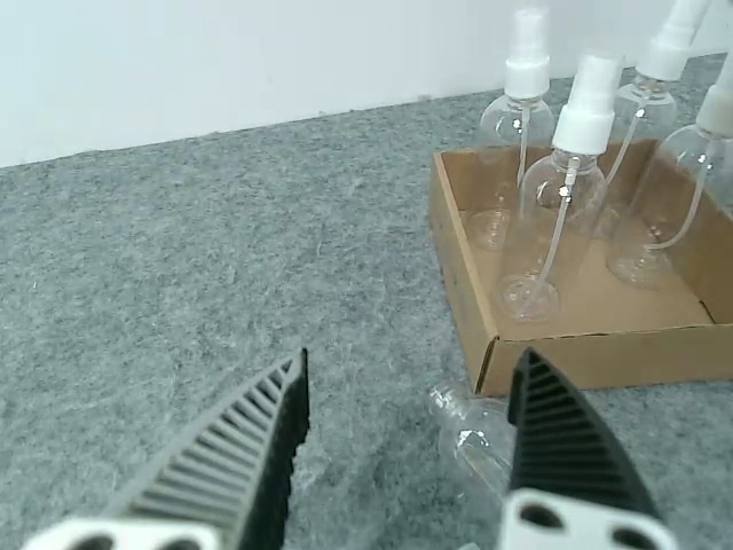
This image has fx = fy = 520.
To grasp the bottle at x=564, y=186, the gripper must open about 37 mm.
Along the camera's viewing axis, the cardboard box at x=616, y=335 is 234 mm out.
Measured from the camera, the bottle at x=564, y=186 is 238 mm away.
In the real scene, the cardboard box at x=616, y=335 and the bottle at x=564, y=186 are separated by 72 mm, point to point.
